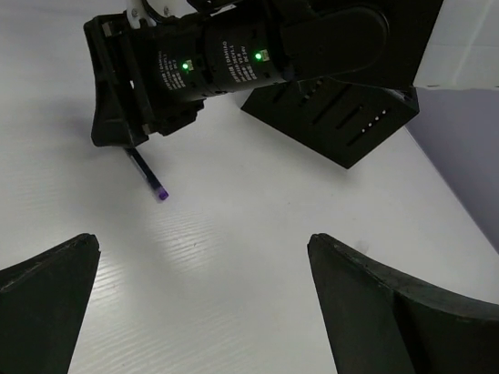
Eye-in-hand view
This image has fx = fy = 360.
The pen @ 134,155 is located 24.3 cm from the end effector's fingertips.
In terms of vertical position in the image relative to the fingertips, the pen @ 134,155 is further up.
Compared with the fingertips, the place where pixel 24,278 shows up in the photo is lower.
